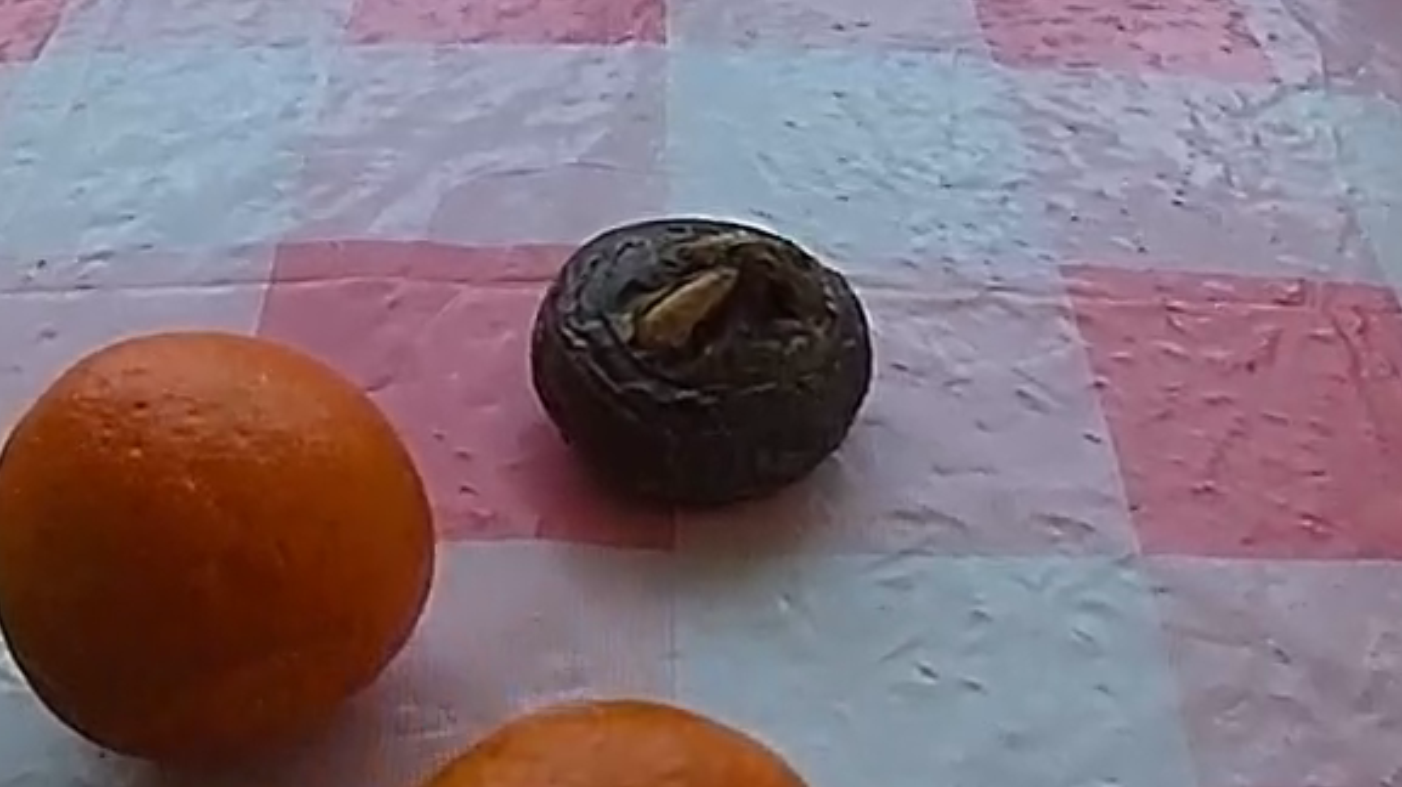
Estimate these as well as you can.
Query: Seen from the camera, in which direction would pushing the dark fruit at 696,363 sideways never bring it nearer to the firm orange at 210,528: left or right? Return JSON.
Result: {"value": "right"}
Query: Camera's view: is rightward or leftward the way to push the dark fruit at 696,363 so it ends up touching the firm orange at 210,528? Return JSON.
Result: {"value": "leftward"}
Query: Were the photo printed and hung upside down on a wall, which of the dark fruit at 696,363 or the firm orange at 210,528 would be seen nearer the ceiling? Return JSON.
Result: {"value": "the firm orange"}
